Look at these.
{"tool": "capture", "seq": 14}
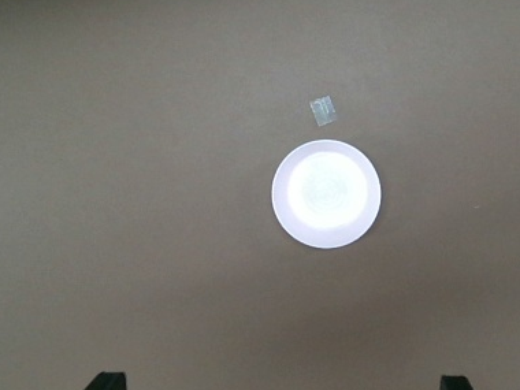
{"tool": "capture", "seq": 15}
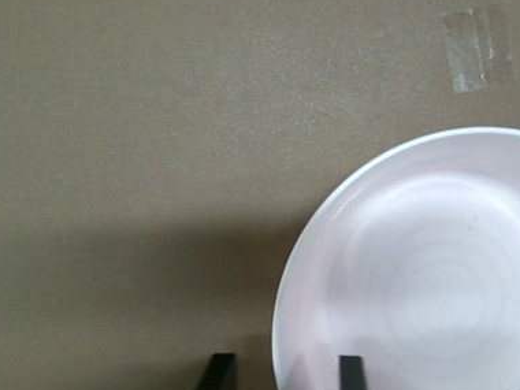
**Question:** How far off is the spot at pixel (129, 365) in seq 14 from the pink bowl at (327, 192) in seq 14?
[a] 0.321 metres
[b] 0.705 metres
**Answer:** [a] 0.321 metres

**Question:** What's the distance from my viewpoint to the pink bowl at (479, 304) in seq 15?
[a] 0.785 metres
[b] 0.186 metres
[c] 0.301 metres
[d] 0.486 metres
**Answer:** [b] 0.186 metres

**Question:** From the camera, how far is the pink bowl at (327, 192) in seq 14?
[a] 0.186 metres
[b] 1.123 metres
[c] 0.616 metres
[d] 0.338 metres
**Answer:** [c] 0.616 metres

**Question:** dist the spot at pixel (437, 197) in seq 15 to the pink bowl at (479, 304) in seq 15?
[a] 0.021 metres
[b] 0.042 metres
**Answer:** [b] 0.042 metres

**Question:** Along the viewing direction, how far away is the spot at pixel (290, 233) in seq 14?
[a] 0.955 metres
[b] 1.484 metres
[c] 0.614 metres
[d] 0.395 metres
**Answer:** [c] 0.614 metres

